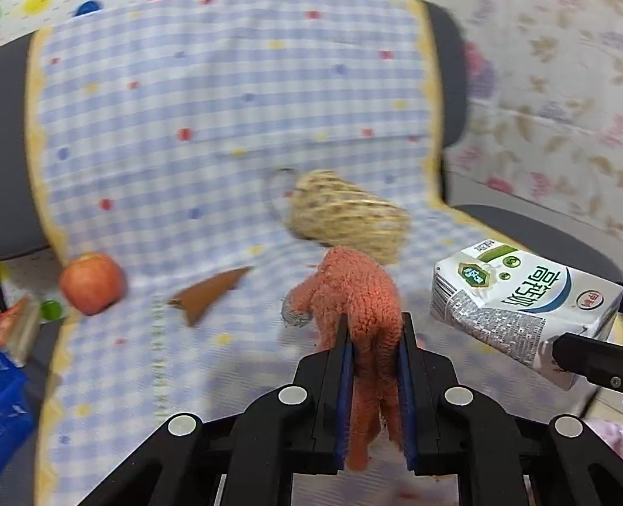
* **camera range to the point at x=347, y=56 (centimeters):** 44.3
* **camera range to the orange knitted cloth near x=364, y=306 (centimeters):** 11.3
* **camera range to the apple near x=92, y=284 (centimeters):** 35.9
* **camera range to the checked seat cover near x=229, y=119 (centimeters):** 40.9
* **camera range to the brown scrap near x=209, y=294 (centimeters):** 36.1
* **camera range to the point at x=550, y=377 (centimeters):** 14.1
